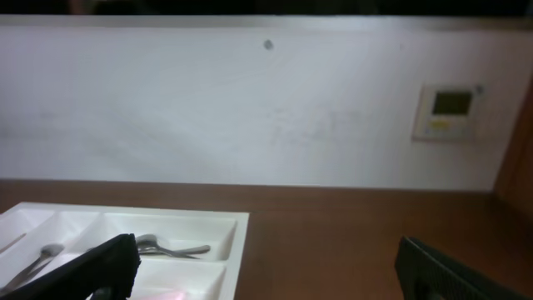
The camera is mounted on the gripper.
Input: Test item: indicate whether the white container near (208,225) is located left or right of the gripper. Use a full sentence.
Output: To grasp the white container near (208,225), the jaws have to slide left.
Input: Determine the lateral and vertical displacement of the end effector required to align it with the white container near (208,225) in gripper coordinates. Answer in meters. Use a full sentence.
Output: In the end effector's frame, pointing the fingers straight at the white container near (208,225) calls for a shift of 0.098 metres left and 0.242 metres down.
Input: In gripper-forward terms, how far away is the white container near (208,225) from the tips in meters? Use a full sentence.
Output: Along the tool axis, the white container near (208,225) sits beyond the tool tip by 0.297 metres.
